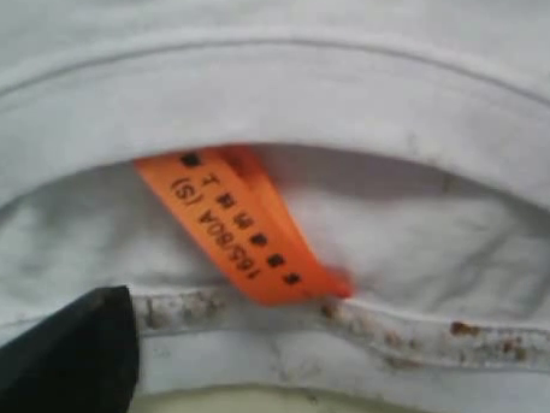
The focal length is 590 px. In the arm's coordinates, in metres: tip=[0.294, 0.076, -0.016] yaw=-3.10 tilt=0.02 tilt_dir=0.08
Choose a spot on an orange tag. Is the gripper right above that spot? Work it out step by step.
Orange tag: pixel (238, 224)
Where the gripper would land: (370, 326)
Error right in the image: about -0.024 m
Error up in the image: about 0.025 m
Image right, in the arm's axes = (cos(yaw), sin(yaw)) = (cos(-3.10), sin(-3.10)) = (-0.999, -0.042)
Image up, in the arm's axes = (-sin(yaw), cos(yaw)) = (0.042, -0.999)
Move = error right * image right + error up * image up = -0.024 * (-0.999, -0.042) + 0.025 * (0.042, -0.999) = (0.025, -0.024) m
New position = tip + move = (0.294, 0.076) + (0.025, -0.024) = (0.319, 0.052) m
Distance to move = sqrt(0.025^2 + (-0.024)^2) = 0.035 m
Lined up (within 0.02 m)? 0.035 >= 0.02, so no
